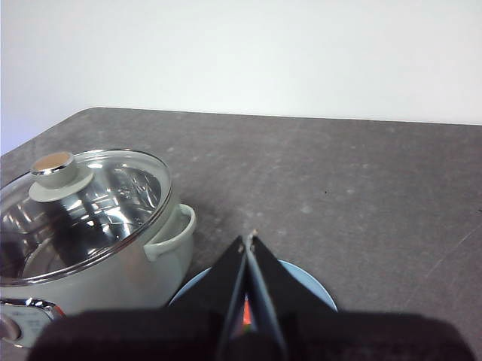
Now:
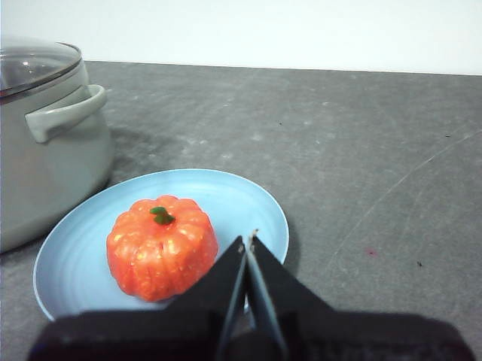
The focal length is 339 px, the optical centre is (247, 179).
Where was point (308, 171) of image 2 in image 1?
[354, 251]
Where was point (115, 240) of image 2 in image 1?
hidden
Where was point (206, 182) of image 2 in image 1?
hidden
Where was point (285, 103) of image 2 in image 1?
[328, 165]
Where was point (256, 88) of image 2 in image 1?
[300, 145]
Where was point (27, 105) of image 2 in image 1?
[145, 237]
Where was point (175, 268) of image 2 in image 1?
out of view
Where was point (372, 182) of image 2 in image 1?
[411, 266]
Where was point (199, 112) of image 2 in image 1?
[252, 177]
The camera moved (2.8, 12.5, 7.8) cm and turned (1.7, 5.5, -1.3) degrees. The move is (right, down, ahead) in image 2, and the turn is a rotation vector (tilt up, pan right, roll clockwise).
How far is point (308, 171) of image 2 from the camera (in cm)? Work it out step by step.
In image 1: (354, 251)
Lens distortion: small
With the camera's turn undone = (354, 251) rotated by (-1.7, -5.5, 1.3) degrees = (318, 262)
Shift in y = 262 - 171 = 91 px
Pixels from centre = 262 - 179 = 83 px
Depth = (focal length × move down - pixels from centre × move ahead) / shift = (339 × 12.5 - 83 × 7.8) / 91 = (4237.5 - 647.4) / 91 = 3590.1 / 91 = 39.5 cm
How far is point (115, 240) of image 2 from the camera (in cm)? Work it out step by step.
In image 1: hidden, so can't triangulate
Depth by eye ≈ 23.4 cm
